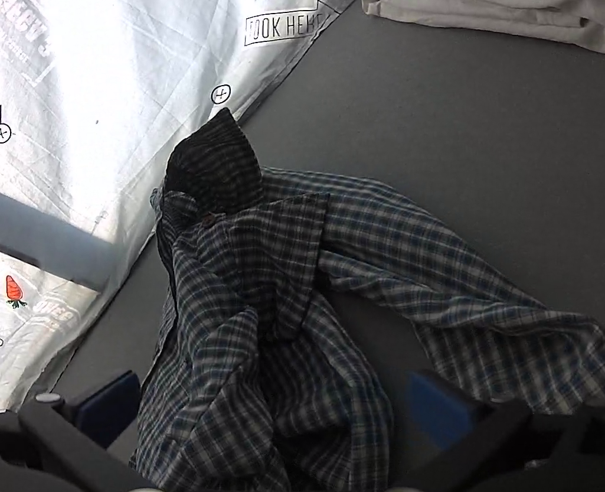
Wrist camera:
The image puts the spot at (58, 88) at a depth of 43.8 centimetres.
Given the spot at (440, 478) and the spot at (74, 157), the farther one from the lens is the spot at (74, 157).
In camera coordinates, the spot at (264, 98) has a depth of 53.3 centimetres.
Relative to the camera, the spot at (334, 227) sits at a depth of 31.7 centimetres.
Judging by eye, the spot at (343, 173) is 37.7 centimetres from the camera.
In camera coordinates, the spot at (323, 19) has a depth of 50.5 centimetres.
